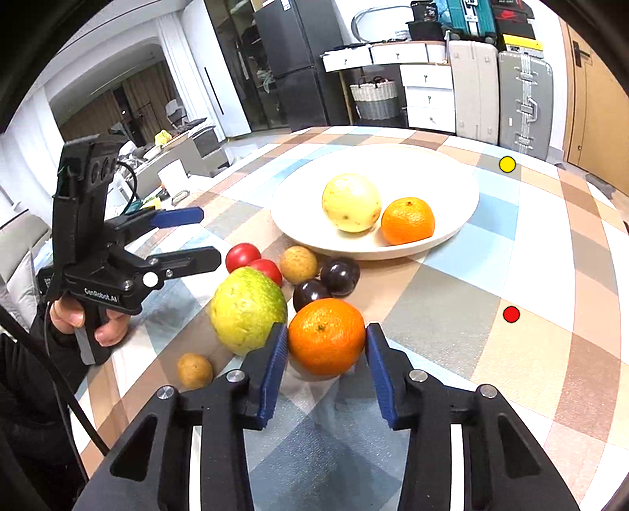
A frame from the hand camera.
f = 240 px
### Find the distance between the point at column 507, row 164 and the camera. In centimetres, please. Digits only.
24.6

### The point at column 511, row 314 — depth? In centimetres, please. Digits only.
12.3

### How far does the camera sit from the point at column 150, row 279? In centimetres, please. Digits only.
12.0

